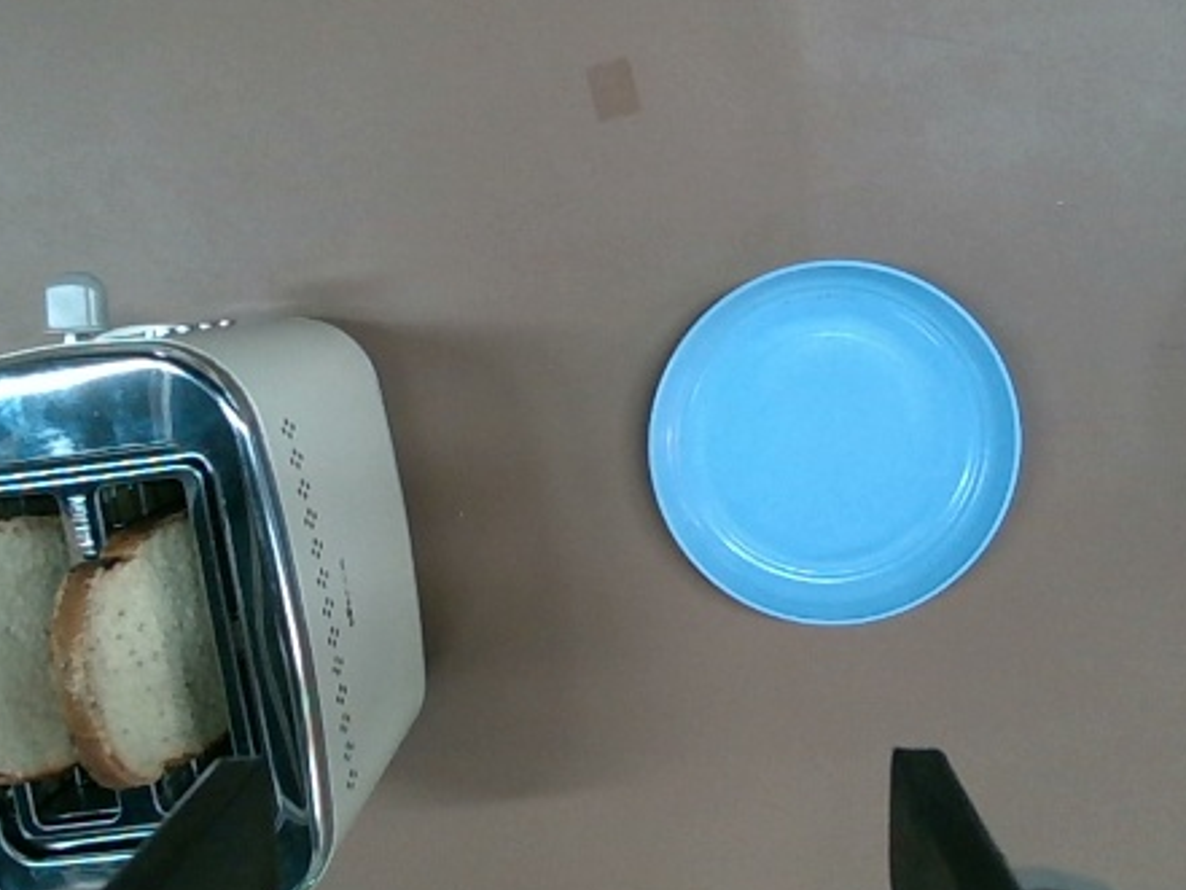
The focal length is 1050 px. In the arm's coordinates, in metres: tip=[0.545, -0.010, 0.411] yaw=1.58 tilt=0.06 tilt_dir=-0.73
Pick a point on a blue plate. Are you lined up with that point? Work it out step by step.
Blue plate: pixel (835, 439)
Going straight down, the gripper lands at: (665, 396)
Error right in the image ≈ 0.092 m
Error up in the image ≈ -0.028 m
Image right, in the arm's axes = (cos(yaw), sin(yaw)) = (cos(1.58), sin(1.58)) = (-0.009, 1.000)
Image up, in the arm's axes = (-sin(yaw), cos(yaw)) = (-1.000, -0.009)
Move = error right * image right + error up * image up = 0.092 * (-0.009, 1.000) + (-0.028) * (-1.000, -0.009) = (0.027, 0.092) m
Goal = tip + move = (0.545, -0.010) + (0.027, 0.092) = (0.572, 0.082) m
Distance to move = sqrt(0.027^2 + 0.092^2) = 0.096 m
Lined up (within 0.02 m)? 0.096 >= 0.02, so no
